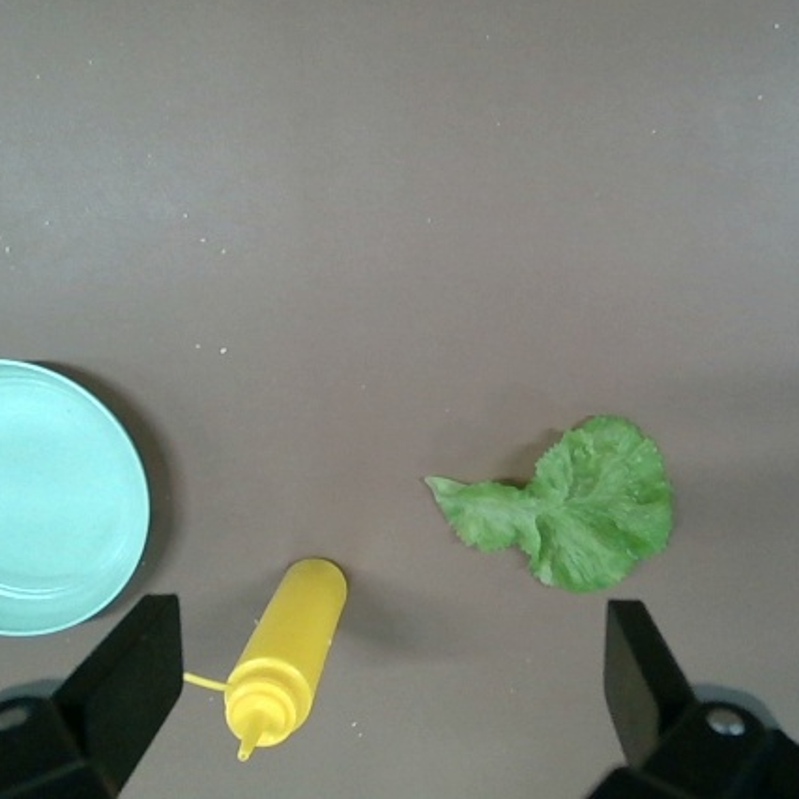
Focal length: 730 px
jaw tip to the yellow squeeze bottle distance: 259 millimeters
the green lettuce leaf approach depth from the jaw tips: 332 millimeters
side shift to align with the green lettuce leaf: right: 113 millimeters
